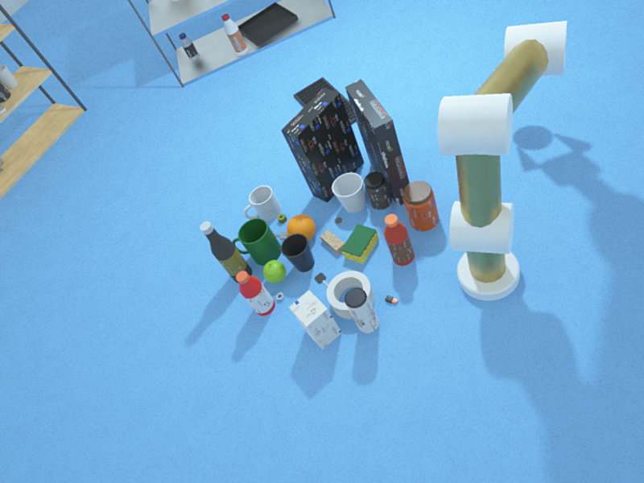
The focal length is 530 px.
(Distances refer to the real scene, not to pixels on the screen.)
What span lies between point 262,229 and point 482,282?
62.9cm

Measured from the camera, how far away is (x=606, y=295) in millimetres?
1176

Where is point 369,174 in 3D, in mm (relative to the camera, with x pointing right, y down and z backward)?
(132, -185, -1467)

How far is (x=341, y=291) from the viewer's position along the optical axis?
1387 millimetres

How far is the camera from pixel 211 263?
1.599 m

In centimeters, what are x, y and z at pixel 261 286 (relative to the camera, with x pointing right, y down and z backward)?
(-15.5, 11.4, -136.2)

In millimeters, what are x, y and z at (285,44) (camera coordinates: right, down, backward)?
(-151, -811, -2202)

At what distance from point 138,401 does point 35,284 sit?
684 mm

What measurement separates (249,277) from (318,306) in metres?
0.205

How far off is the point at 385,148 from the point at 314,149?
0.220 metres

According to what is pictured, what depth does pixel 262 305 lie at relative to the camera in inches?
54.65

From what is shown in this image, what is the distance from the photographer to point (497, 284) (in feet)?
4.045

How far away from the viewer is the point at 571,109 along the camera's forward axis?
4.995 feet

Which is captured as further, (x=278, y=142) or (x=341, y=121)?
(x=278, y=142)

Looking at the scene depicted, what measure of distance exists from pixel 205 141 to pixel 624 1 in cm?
148.4

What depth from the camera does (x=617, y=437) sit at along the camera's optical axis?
1.009m

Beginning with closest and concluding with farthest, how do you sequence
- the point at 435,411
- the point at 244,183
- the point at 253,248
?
the point at 435,411 < the point at 253,248 < the point at 244,183

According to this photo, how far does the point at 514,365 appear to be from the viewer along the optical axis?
1146mm

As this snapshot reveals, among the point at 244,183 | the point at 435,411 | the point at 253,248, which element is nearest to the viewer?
the point at 435,411

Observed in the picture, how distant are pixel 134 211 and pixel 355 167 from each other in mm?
800

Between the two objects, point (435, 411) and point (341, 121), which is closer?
point (435, 411)

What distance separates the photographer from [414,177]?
61.11 inches
